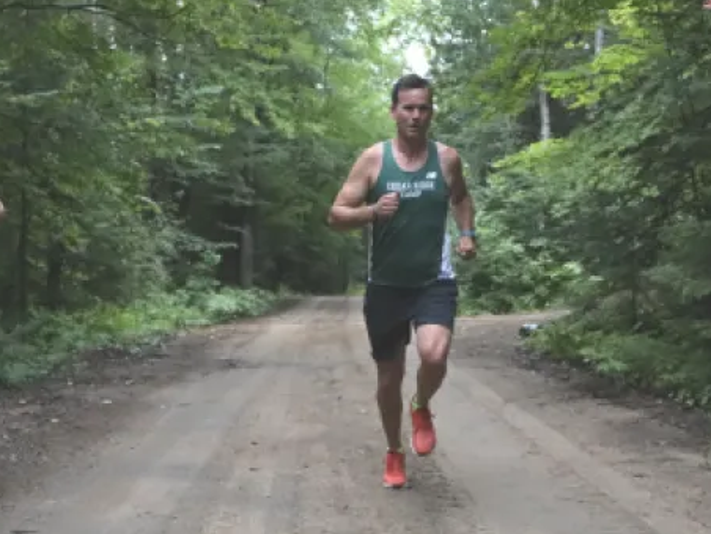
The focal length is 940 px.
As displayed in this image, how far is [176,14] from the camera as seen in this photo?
38.3 ft

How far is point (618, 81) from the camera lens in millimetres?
11288

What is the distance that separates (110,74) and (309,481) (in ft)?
26.6

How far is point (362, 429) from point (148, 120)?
686 centimetres

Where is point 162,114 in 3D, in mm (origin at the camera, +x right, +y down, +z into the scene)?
(-2819, -2230, 13723)

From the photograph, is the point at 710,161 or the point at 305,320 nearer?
the point at 710,161

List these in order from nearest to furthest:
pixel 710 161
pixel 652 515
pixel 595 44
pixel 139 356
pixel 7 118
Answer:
pixel 652 515, pixel 710 161, pixel 7 118, pixel 139 356, pixel 595 44

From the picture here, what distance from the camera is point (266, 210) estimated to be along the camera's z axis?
100 ft

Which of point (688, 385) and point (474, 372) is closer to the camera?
point (688, 385)

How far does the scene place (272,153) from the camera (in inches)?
1080

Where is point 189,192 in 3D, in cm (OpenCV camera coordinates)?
(-503, -224, 2841)

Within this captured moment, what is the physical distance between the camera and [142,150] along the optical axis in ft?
40.7

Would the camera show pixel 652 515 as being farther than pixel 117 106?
No

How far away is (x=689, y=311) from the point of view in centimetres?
825

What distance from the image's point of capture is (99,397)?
919 cm

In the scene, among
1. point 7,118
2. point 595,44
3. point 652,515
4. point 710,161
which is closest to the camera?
point 652,515

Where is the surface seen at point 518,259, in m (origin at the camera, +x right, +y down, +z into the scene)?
(4.73, -0.23, 27.16)

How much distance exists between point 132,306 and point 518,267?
12295 mm

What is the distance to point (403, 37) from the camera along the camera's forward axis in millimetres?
32425

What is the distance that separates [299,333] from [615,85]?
8312 millimetres

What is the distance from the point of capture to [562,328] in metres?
12.3

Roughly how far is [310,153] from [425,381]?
83.4ft

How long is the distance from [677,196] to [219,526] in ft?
19.5
